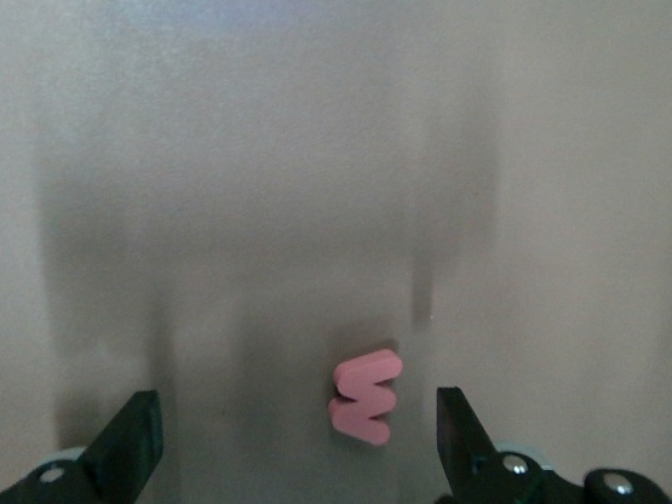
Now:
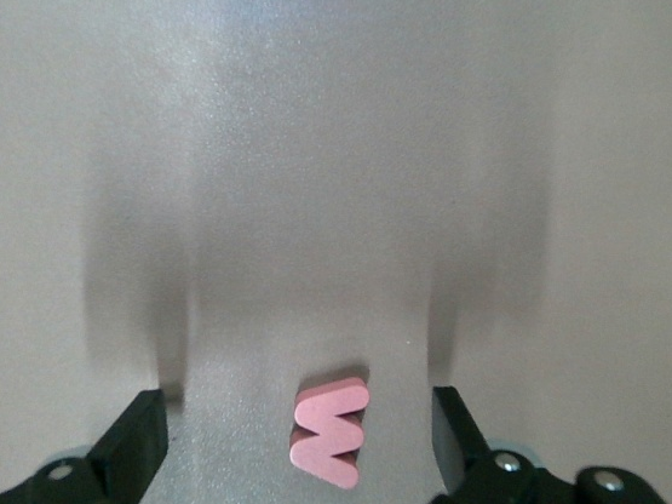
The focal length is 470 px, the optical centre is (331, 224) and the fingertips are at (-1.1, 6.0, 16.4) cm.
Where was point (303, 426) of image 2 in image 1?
[343, 394]
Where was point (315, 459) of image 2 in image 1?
[353, 422]
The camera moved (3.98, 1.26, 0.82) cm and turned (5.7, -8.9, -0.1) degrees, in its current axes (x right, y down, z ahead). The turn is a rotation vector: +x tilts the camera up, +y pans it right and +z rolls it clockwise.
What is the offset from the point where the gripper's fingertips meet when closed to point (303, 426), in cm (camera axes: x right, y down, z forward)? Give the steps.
In image 1: (343, 394)
Lens distortion: small
Corrected for the turn = (343, 394) rotated by (-5.7, 8.9, 0.1) degrees = (419, 453)
Shift in x = 419 - 303 = 116 px
Pixels from centre = 419 - 331 = 88 px
Depth = (focal length * move right - pixels from centre * move ahead) / shift = (470 * 3.98 - 88 * 0.82) / 116 = (1870.6 - 72.16) / 116 = 1798.44 / 116 = 15.5 cm
Right of the camera = (x - centre x) * depth / focal length = (303 - 331) * 15.5 / 470 = -0.9 cm
Down from the camera = (y - centre y) * depth / focal length = (426 - 224) * 15.5 / 470 = 6.7 cm
Offset = (right, down, depth) - fingertips = (-0.9, 6.7, 15.5) - (-1.1, 6.0, 16.4) = (0.2, 0.7, -0.9) cm
Between the fingers? yes
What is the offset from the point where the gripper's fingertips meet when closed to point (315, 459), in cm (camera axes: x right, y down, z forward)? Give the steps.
In image 1: (353, 422)
Lens distortion: small
Corrected for the turn = (353, 422) rotated by (-5.7, 8.9, 0.1) degrees = (430, 485)
Shift in x = 430 - 315 = 115 px
Pixels from centre = 430 - 331 = 99 px
Depth = (focal length * move right - pixels from centre * move ahead) / shift = (470 * 3.98 - 99 * 0.82) / 115 = (1870.6 - 81.18) / 115 = 1789.42 / 115 = 15.6 cm
Right of the camera = (x - centre x) * depth / focal length = (315 - 331) * 15.6 / 470 = -0.5 cm
Down from the camera = (y - centre y) * depth / focal length = (459 - 224) * 15.6 / 470 = 7.8 cm
Offset = (right, down, depth) - fingertips = (-0.5, 7.8, 15.6) - (-1.1, 6.0, 16.4) = (0.6, 1.8, -0.8) cm
Between the fingers? maybe
